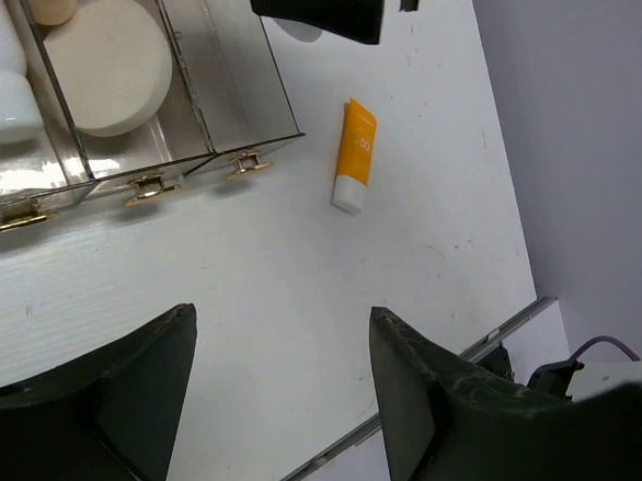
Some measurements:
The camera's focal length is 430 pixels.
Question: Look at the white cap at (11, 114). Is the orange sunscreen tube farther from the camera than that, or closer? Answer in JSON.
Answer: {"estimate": "farther"}

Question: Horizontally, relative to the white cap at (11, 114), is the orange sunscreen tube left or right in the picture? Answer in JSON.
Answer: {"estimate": "right"}

